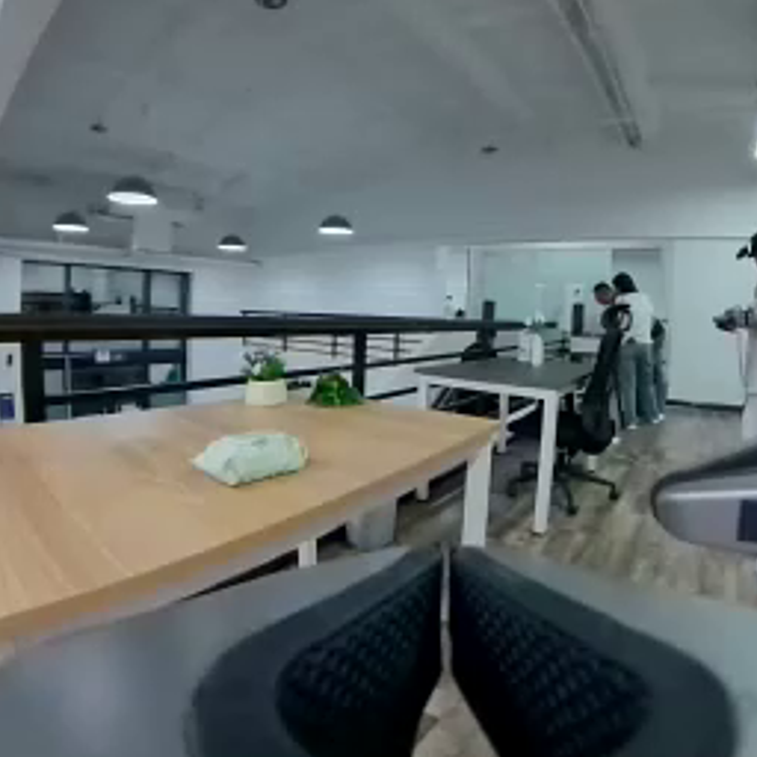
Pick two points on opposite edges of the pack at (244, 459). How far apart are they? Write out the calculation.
Actual span ≈ 19.9 cm
Edge pixels: (193, 459), (306, 459)
Span in pixels = 306 - 193 = 113 px
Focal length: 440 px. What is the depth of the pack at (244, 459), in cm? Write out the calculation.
Distance from the camera = focal length · actual span / span in pixels = 440 · 19.9 / 113 = 77.5 cm
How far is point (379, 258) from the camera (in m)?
6.04
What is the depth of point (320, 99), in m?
4.46
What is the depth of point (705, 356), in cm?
501.7
